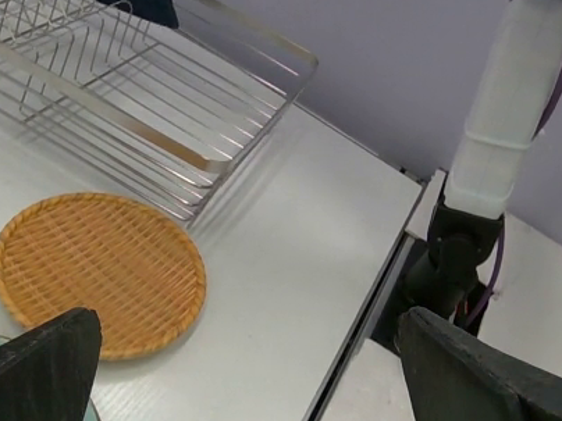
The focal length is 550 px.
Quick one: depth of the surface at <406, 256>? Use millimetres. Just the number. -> 671
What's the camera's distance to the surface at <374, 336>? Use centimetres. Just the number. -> 55
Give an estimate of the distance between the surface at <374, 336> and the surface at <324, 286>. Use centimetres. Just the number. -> 7
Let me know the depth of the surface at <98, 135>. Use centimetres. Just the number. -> 61
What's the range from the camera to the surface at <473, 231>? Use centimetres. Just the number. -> 52
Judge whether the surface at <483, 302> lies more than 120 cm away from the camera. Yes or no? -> No
